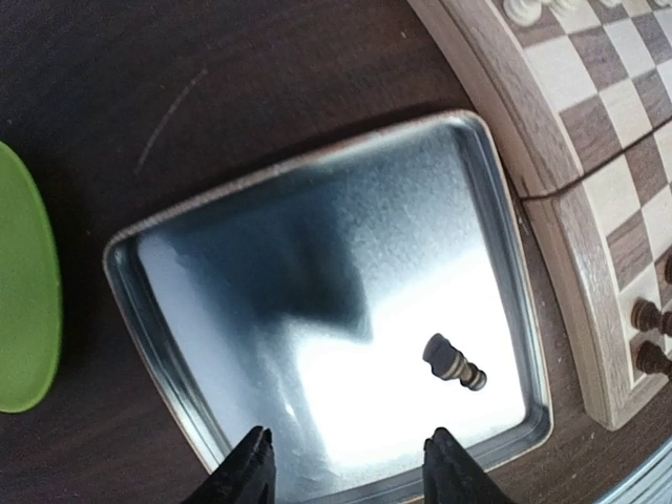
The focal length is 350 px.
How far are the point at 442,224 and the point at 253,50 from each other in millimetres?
111

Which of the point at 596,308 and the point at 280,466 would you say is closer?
the point at 596,308

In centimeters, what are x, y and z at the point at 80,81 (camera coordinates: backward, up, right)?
(-12.5, 8.9, -13.1)

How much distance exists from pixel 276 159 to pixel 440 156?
0.07m

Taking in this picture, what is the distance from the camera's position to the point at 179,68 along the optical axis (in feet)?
0.42

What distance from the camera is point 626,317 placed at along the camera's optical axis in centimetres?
13.4

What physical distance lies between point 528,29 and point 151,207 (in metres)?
0.18

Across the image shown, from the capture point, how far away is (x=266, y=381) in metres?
0.15

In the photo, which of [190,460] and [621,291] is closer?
[621,291]

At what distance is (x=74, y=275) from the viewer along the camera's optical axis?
13.6 centimetres

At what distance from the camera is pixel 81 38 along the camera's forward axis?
0.12 metres

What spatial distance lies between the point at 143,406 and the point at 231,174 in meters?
0.12

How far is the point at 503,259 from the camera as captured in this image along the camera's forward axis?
5.86 inches

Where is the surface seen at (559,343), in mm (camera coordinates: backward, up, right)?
(-160, -43, 112)

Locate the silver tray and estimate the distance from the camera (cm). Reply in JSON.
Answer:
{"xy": [316, 315], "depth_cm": 14.6}

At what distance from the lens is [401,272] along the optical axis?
146 millimetres

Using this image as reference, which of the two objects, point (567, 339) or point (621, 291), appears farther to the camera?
point (567, 339)

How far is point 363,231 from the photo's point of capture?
0.14 m
